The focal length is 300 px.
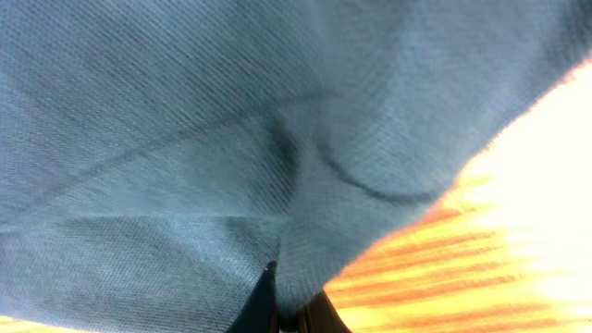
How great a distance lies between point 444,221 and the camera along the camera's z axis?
0.291 ft

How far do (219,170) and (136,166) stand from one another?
0.024 meters

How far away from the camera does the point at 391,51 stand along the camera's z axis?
0.215ft

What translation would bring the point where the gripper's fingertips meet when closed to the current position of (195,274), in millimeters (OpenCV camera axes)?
(-32, 1, 5)

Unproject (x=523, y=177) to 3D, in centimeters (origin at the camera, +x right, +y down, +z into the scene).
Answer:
(6.2, 0.3, 8.0)

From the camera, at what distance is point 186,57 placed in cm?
7.0

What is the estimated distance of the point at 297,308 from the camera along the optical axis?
6.6 centimetres

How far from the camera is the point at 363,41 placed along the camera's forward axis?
0.218 feet

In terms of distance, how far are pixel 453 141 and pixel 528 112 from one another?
0.060ft

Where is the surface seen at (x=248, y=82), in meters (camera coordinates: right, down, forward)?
(-0.011, -0.020, 0.072)

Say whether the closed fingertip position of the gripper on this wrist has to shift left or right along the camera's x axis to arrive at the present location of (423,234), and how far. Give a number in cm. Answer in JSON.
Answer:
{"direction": "right", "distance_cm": 4.0}

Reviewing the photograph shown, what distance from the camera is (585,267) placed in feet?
0.294

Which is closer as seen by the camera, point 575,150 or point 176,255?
point 575,150

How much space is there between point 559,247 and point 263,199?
0.088m

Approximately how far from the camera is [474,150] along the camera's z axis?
0.247 ft

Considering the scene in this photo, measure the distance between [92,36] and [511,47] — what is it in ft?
0.310

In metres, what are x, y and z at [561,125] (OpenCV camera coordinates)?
(0.066, -0.010, 0.073)

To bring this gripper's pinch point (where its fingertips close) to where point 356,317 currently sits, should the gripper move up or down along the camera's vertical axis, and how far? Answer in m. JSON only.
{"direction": "down", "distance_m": 0.021}

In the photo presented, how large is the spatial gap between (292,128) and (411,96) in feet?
0.096

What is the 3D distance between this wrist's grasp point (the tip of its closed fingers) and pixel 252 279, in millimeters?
13

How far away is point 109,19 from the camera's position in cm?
6.8

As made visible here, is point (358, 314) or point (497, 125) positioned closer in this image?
point (497, 125)

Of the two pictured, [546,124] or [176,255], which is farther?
[176,255]

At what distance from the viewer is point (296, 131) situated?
0.255 feet

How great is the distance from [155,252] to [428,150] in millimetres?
87
